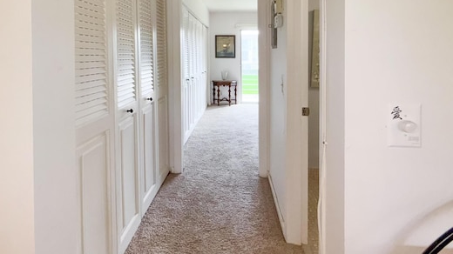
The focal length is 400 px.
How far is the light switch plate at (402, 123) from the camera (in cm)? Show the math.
Endpoints: (404, 103), (404, 147)
Physical size ≈ 12.7 cm
Apparent size = 147 - 103 = 44 px
Depth = focal length * physical size / apparent size = 400 * 12.7 / 44 = 115.5 cm
